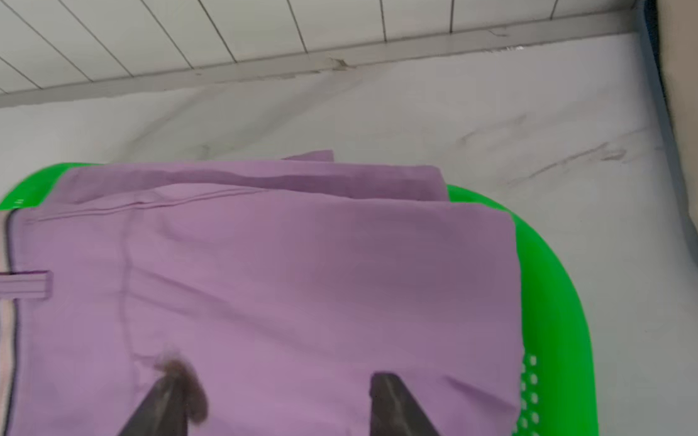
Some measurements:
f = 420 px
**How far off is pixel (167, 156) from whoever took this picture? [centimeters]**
38.5 centimeters

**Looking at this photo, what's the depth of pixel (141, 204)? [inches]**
8.7 inches

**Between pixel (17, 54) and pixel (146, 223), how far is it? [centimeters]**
33.8 centimeters

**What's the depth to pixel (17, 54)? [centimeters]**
38.7 centimeters

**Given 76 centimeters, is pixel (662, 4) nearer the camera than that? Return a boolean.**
true

